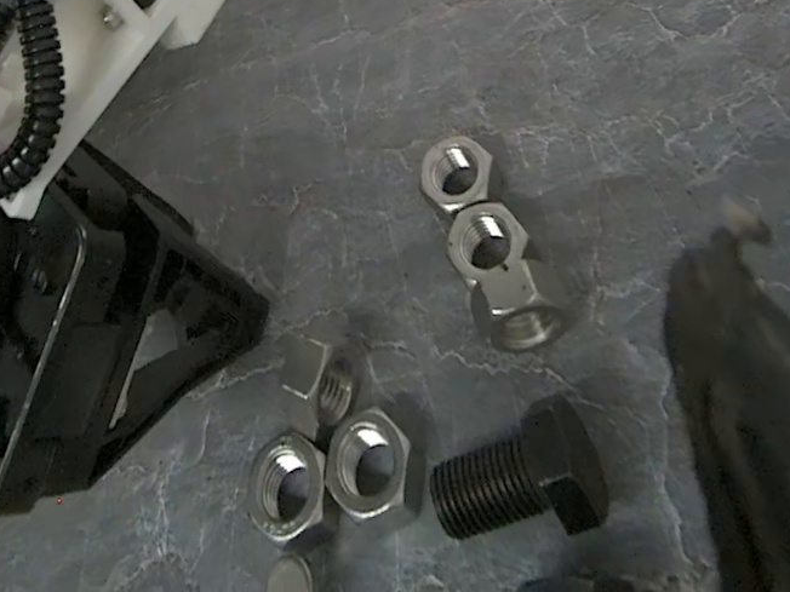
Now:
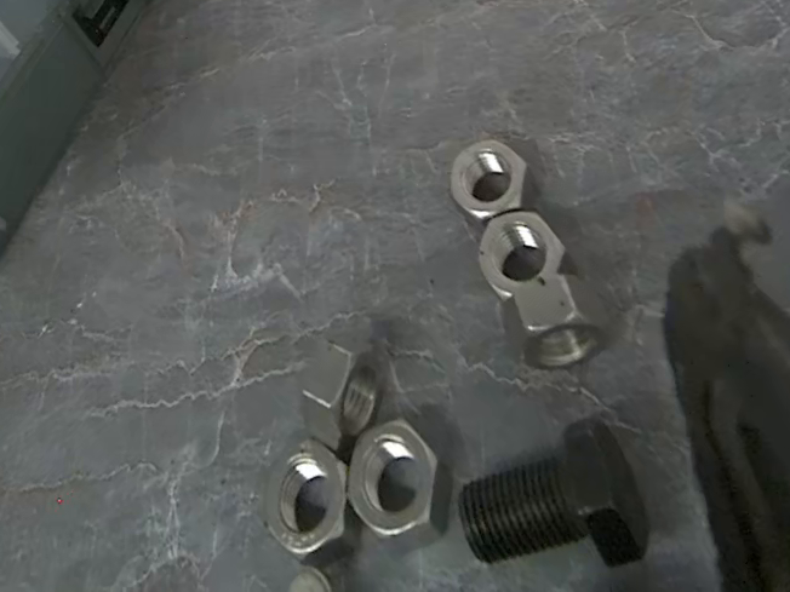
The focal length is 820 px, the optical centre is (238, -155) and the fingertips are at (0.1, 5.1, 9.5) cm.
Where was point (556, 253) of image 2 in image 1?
[520, 241]
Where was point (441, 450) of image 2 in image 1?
[415, 436]
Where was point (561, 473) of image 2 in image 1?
[524, 448]
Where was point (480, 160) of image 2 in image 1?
[448, 155]
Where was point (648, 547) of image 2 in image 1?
[608, 515]
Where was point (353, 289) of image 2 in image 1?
[330, 287]
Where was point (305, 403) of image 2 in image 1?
[285, 398]
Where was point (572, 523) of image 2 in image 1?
[535, 495]
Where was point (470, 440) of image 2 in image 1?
[442, 424]
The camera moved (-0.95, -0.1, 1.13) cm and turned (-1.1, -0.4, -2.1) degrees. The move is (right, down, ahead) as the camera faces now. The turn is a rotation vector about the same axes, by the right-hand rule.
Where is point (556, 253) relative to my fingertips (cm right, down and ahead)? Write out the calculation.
Match in image 1: (520, 241)
Lens distortion: small
Without the rotation = (520, 241) rotated by (1.1, 0.4, 2.1) degrees = (509, 233)
Parallax in x = 509 − 556 = -47 px
Pixels from centre = 509 − 238 = 271 px
Depth = (focal length × move right − pixels from centre × move ahead) ÷ parallax = (820 × (-0.95) − 271 × 1.13) ÷ (-47) = (-779 − 306.23) ÷ (-47) = -1085.23 ÷ (-47) = 23.1 cm
Right of the camera ≈ 8.9 cm
Down from the camera ≈ 10.7 cm
Offset = (right, down, depth) − fingertips = (8.9, 10.7, 23.1) − (0.1, 5.1, 9.5) = (8.8, 5.6, 13.6) cm
Between the fingers? no
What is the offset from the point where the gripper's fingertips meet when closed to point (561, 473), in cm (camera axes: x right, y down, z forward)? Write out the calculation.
Match in image 1: (524, 448)
Lens distortion: small
Without the rotation = (524, 448) rotated by (1.1, 0.4, 2.1) degrees = (505, 435)
Parallax in x = 505 − 561 = -56 px
Pixels from centre = 505 − 238 = 267 px
Depth = (focal length × move right − pixels from centre × move ahead) ÷ parallax = (820 × (-0.95) − 267 × 1.13) ÷ (-56) = (-779 − 301.71) ÷ (-56) = -1080.71 ÷ (-56) = 19.3 cm
Right of the camera ≈ 7.6 cm
Down from the camera ≈ 13.8 cm
Offset = (right, down, depth) − fingertips = (7.6, 13.8, 19.3) − (0.1, 5.1, 9.5) = (7.5, 8.7, 9.8) cm
Between the fingers? no
